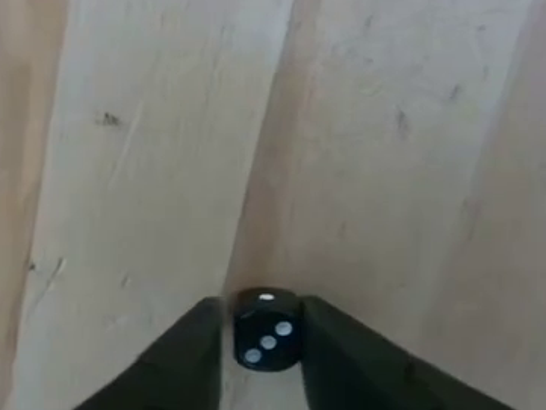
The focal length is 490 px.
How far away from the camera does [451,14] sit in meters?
0.103

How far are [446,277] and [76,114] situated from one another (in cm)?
8.8

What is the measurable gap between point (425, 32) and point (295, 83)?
1.08 inches

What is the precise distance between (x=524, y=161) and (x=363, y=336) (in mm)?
54

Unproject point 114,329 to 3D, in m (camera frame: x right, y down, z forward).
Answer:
(-0.036, 0.028, 0.108)

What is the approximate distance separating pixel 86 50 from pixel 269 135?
0.041 meters

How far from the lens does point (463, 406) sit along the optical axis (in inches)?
2.46

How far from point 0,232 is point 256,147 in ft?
0.193

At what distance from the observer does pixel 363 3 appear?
101 millimetres

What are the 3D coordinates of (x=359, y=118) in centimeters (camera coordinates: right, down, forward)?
(1.7, -1.8, 10.4)

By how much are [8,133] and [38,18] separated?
2.4 cm

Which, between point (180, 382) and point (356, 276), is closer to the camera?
point (180, 382)

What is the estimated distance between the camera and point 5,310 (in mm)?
104

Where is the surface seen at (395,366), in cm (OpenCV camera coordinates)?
(1.8, 2.4, 7.3)

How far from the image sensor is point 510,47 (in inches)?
4.14

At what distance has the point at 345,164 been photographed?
10.6cm

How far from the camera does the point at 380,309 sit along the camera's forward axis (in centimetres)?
11.2

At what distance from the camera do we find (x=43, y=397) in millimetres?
109

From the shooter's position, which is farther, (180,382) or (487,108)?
(487,108)

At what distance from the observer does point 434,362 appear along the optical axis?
116mm
